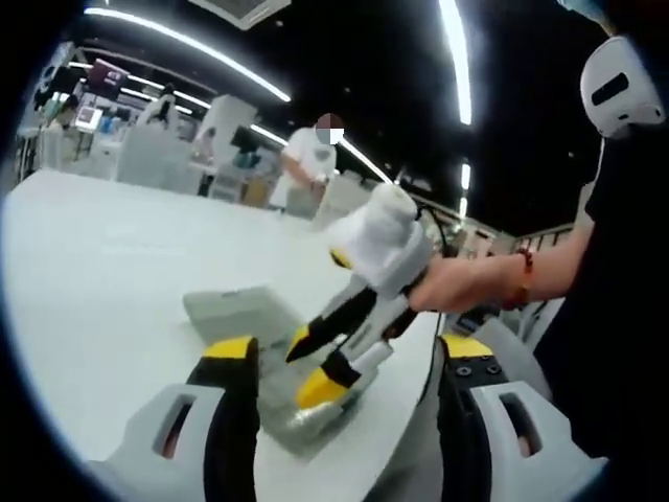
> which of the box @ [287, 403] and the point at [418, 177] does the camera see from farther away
Looks like the point at [418, 177].
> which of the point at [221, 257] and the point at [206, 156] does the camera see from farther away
Looks like the point at [206, 156].
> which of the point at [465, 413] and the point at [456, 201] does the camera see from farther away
Looks like the point at [456, 201].
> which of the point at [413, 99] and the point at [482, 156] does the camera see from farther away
Looks like the point at [482, 156].
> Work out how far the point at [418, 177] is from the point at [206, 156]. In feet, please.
About 15.1ft.
